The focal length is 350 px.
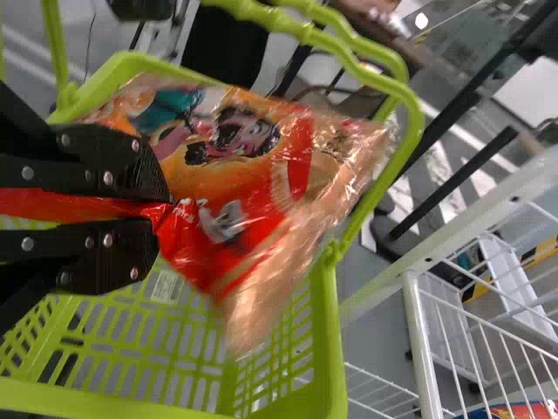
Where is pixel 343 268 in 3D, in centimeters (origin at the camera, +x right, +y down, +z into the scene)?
(33.0, 33.0, 185.9)

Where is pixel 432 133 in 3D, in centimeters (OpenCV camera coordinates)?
(72.9, -36.0, 167.3)

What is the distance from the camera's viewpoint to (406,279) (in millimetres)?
279

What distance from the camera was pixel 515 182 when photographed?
0.229 meters

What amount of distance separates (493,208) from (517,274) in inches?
65.25

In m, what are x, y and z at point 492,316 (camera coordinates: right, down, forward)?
(1.056, 0.551, 1.719)

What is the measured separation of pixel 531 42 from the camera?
1391 mm

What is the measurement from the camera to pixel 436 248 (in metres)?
0.264

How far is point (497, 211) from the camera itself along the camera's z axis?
234 mm

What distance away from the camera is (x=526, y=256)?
5.700 ft

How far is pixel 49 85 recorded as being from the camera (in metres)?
1.701

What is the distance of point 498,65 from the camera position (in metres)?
1.474

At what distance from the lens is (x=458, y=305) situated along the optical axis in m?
1.906
